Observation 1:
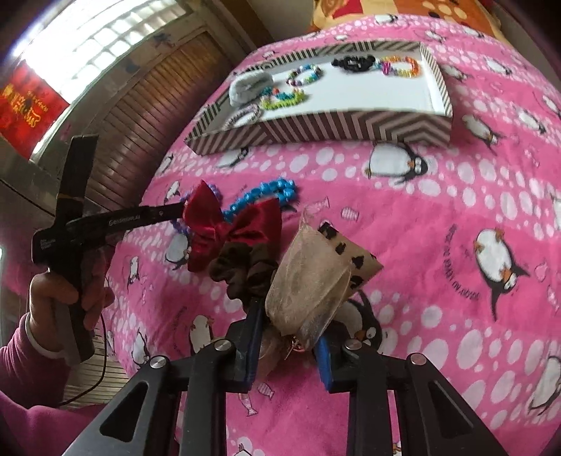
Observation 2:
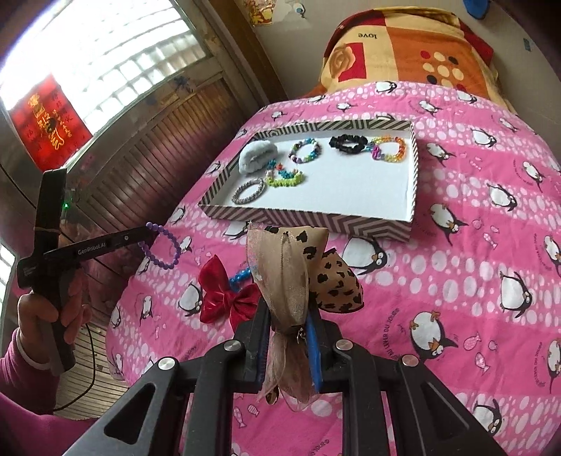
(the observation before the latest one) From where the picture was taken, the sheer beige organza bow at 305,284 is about 3.6in away.
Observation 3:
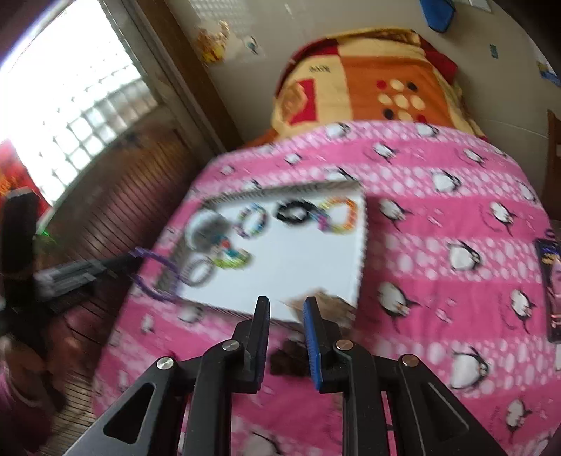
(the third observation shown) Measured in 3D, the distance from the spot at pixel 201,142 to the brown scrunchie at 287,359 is 30.8in.
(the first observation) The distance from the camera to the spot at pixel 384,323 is 4.5in.
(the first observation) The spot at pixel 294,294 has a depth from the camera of 3.7in.
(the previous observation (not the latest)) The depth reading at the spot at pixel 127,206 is 17.9in.
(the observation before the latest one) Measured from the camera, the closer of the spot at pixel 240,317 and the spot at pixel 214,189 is the spot at pixel 240,317.
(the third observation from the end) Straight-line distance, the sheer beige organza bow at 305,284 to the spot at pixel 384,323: 2.5in.
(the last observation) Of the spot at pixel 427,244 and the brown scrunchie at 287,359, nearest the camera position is the brown scrunchie at 287,359.
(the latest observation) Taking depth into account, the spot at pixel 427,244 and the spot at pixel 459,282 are 2.7in apart.
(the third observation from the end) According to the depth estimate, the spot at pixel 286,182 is 7.2in from the camera.
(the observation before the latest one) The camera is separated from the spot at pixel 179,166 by 22.0in.
